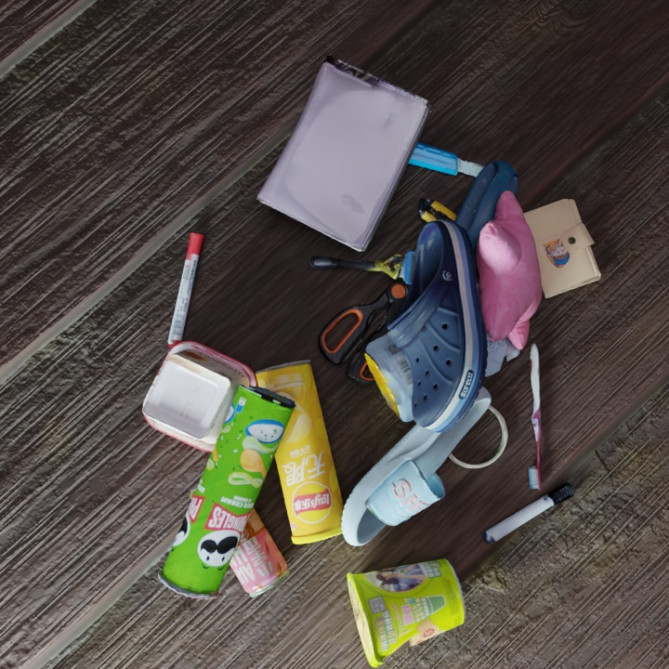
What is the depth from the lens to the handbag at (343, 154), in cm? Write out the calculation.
Opposite edges: (383, 80), (310, 228)
Physical span parallel to the image plane ≈ 20.1 cm
Span in pixels = √((383 − 310)² + (228 − 80)²) = 165 px
Focal length ≈ 850 px
Distance from the camera = focal length × physical span ÷ span in pixels = 850 × 20.1 ÷ 165 = 103.5 cm
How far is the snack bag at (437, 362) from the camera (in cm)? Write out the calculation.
Opposite edges: (460, 318), (387, 404)
Physical span parallel to the image plane ≈ 13.9 cm
Span in pixels = √((460 − 387)² + (404 − 318)²) = 113 px
Distance from the camera = focal length × physical span ÷ span in pixels = 850 × 13.9 ÷ 113 = 104.6 cm
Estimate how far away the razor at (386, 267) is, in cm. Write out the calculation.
Opposite edges: (310, 265), (413, 260)
Physical span parallel to the image plane ≈ 13.1 cm
Span in pixels = √((413 − 310)² + (265 − 260)²) = 103 px
Distance from the camera = focal length × physical span ÷ span in pixels = 850 × 13.1 ÷ 103 = 108.1 cm
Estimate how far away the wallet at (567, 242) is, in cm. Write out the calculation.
Opposite edges: (553, 202), (574, 289)
Physical span parallel to the image plane ≈ 11.7 cm
Span in pixels = √((574 − 553)² + (289 − 202)²) = 89 px
Distance from the camera = focal length × physical span ÷ span in pixels = 850 × 11.7 ÷ 89 = 111.7 cm
